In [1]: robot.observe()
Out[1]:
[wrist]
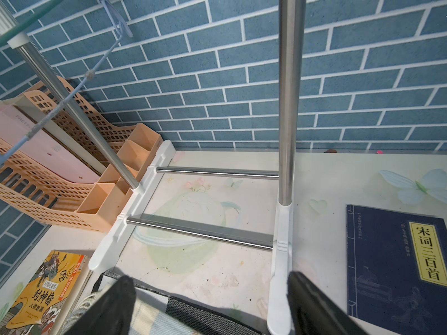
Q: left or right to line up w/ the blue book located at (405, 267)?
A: Right
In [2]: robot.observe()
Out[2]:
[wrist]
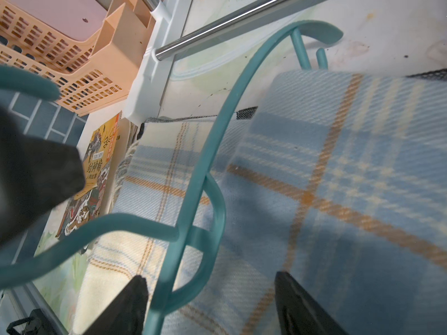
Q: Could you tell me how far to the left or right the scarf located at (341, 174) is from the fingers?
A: 3 inches to the right
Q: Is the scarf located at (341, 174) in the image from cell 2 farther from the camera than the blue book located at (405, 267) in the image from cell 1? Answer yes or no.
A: No
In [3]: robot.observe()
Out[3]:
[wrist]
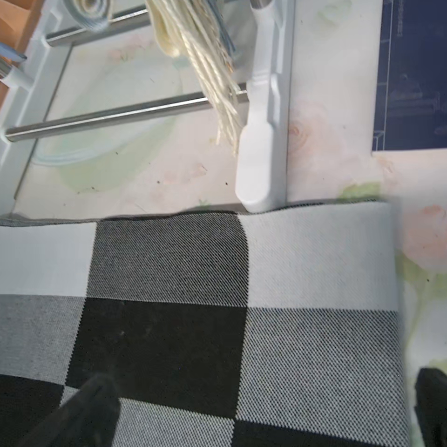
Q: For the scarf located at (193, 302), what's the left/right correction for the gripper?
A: 2 inches to the left
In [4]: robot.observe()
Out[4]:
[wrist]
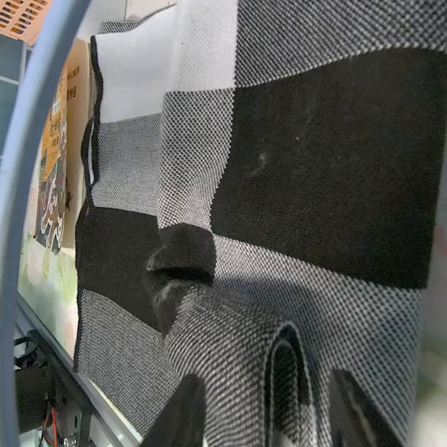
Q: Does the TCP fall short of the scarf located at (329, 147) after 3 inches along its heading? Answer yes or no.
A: No
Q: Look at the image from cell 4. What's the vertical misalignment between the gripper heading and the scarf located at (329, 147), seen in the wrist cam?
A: 2 inches up
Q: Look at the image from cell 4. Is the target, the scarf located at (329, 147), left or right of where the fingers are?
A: Right
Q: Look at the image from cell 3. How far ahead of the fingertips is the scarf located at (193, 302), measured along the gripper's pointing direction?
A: 6 inches
